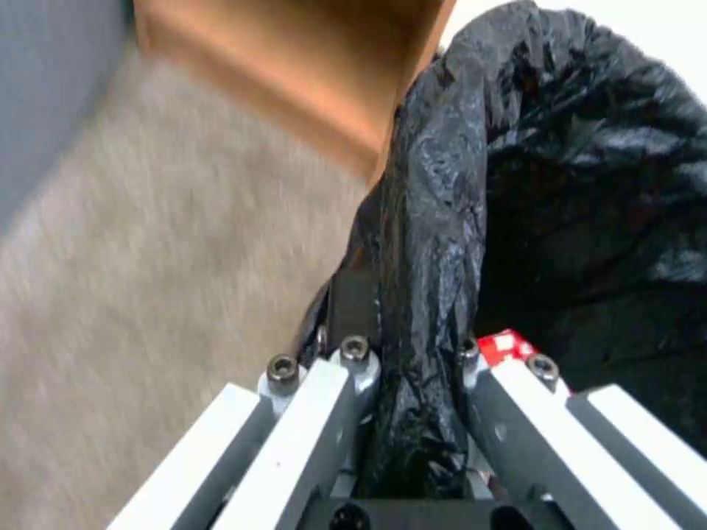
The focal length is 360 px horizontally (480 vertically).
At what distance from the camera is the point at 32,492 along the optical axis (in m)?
0.327

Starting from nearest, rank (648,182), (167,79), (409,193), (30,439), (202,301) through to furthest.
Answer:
(409,193), (648,182), (30,439), (202,301), (167,79)

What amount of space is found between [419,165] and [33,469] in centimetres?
42.3

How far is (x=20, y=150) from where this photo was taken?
1.241 feet

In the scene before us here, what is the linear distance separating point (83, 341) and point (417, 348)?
0.421m

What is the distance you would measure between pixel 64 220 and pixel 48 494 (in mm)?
222

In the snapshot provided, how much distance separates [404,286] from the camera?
0.099 m

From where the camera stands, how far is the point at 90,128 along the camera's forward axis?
470mm

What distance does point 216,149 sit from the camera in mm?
528

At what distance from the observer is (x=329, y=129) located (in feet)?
1.844

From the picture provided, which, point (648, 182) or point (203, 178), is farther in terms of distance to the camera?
point (203, 178)

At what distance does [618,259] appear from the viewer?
0.197m

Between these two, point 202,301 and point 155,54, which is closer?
point 202,301

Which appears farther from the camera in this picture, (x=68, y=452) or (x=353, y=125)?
(x=353, y=125)

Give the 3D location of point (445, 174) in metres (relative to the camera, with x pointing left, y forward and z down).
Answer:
(-0.028, 0.108, -0.020)

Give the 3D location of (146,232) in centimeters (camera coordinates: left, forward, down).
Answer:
(25.7, 44.5, -2.8)

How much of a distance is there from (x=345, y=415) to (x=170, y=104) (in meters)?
0.552

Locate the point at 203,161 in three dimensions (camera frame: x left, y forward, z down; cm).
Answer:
(21.3, 51.2, -10.8)

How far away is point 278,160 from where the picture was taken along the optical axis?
56.4 cm

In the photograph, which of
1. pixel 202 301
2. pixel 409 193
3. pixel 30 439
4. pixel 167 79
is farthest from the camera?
pixel 167 79

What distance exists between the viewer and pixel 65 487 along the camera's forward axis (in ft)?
1.101

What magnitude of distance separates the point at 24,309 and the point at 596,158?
0.505 metres

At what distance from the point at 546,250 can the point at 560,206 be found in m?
0.022
